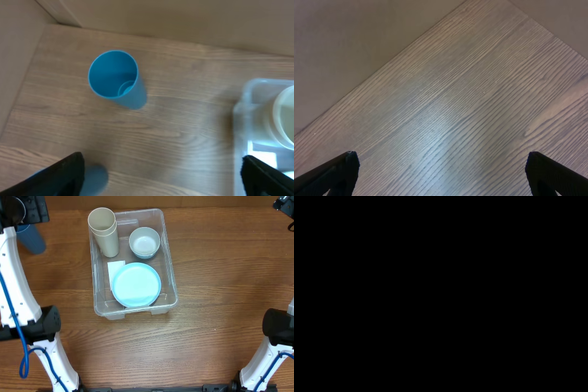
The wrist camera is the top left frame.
(1) Could you work out how far sideways the hand needs to shift to line up with the blue cup located at (114, 80), in mm?
Solution: 115 to the left
(2) After a 400 millimeters push forward along its pointing axis, is the end effector still shy of the blue cup located at (114, 80)?
Solution: No
